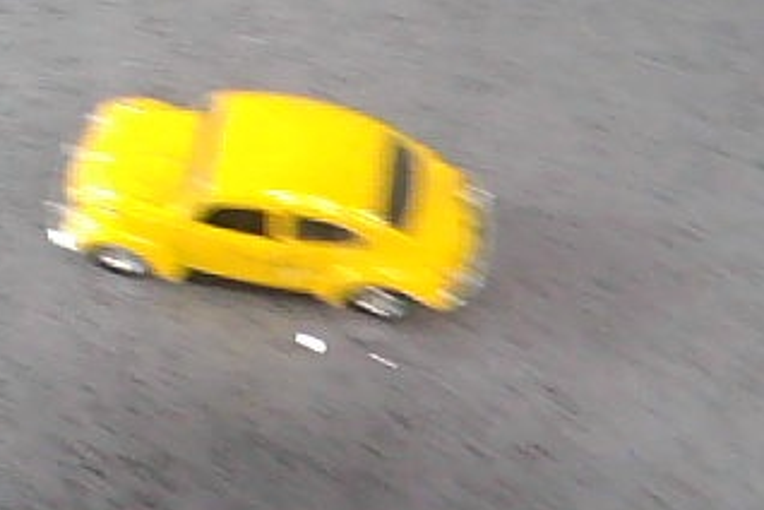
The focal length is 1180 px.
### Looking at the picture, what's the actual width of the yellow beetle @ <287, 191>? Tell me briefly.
The yellow beetle @ <287, 191> has a width of 4.9 centimetres.

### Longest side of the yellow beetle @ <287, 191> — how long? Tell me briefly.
The real-world length of the yellow beetle @ <287, 191> comes to approximately 11.6 centimetres.

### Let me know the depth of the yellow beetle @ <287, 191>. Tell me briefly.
Along the camera's viewing axis, the yellow beetle @ <287, 191> is 28.8 centimetres out.

